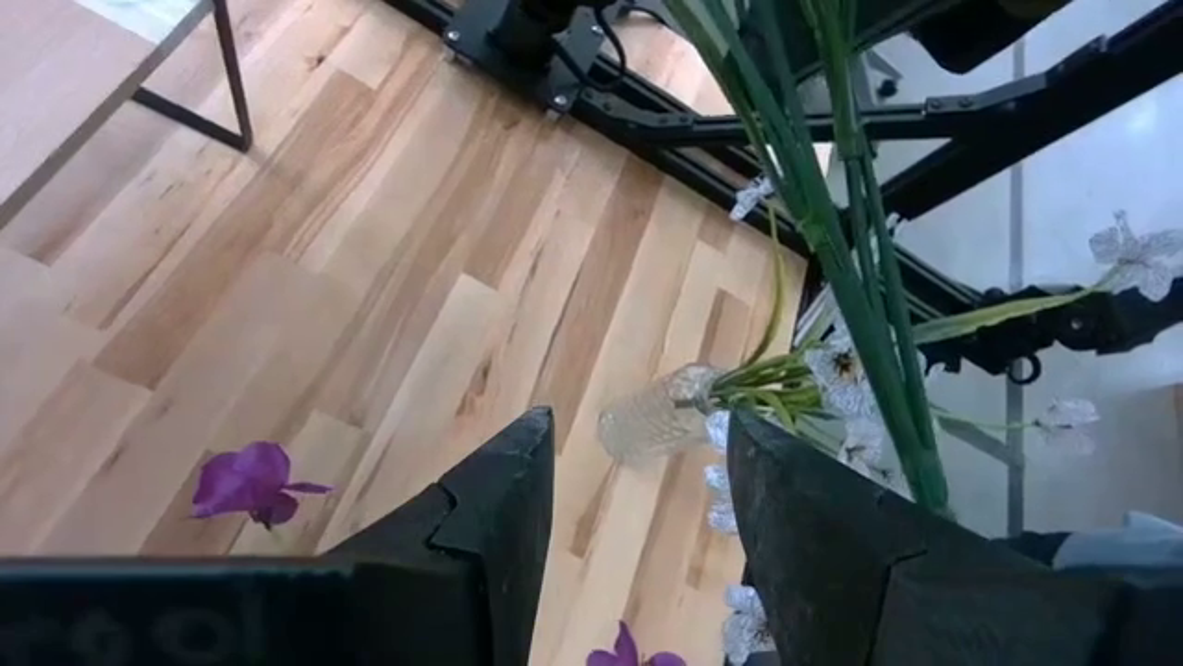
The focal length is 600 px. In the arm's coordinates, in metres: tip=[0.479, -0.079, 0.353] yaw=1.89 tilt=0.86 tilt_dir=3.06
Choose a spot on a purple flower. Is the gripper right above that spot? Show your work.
Purple flower: pixel (244, 483)
Spot straight below the gripper: (398, 562)
Gap right in the picture ≈ -0.075 m
Gap up in the picture ≈ 0.005 m
Picture right, in the arm's axes = (cos(yaw), sin(yaw)) = (cos(1.89), sin(1.89)) = (-0.314, 0.949)
Picture up, in the arm's axes = (-sin(yaw), cos(yaw)) = (-0.949, -0.314)
Move = gap right · picture right + gap up · picture up = -0.075 · (-0.314, 0.949) + 0.005 · (-0.949, -0.314) = (0.019, -0.073) m
Goal = tip + move = (0.479, -0.079) + (0.019, -0.073) = (0.498, -0.152) m
Distance to move = √(0.019² + (-0.073)²) = 0.075 m
Lined up (within 0.02 m)? 0.075 ≥ 0.02, so no
